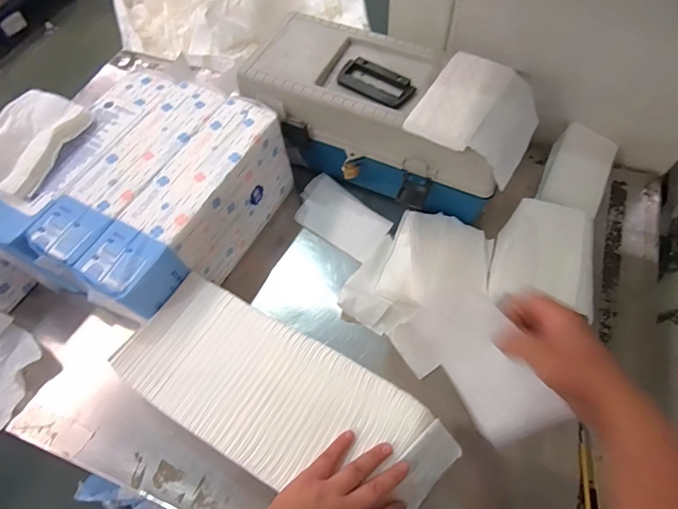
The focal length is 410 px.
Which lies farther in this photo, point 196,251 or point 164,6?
point 164,6

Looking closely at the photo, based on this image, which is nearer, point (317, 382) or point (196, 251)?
point (317, 382)

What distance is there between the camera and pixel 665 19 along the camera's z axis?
523mm

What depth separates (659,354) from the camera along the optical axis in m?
0.64

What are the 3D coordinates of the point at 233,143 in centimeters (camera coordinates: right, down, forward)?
(-14.5, -15.2, 56.2)

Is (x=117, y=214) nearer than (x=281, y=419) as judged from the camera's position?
No

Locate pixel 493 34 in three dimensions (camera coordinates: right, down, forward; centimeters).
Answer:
(23.8, -33.8, 61.5)

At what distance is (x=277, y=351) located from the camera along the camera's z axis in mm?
499

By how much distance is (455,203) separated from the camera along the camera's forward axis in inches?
24.32

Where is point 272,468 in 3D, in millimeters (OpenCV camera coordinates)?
(-71, 228, 436)

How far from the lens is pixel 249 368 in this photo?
0.49 metres

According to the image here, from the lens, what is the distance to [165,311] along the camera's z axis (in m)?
0.53

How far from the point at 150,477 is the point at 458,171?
560 millimetres

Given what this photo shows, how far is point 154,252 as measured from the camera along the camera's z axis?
0.49 m

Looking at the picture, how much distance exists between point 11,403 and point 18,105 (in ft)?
1.33

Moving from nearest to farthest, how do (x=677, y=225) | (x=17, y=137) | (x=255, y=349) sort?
(x=255, y=349), (x=17, y=137), (x=677, y=225)

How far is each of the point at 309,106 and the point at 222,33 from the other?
93.9cm

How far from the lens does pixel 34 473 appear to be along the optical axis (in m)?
1.49

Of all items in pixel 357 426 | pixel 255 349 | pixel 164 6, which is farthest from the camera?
pixel 164 6

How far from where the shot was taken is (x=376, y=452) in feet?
1.40

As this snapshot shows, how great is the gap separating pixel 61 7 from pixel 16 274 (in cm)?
230.9

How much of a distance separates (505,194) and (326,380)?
43.9cm

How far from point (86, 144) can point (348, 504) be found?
56.9cm
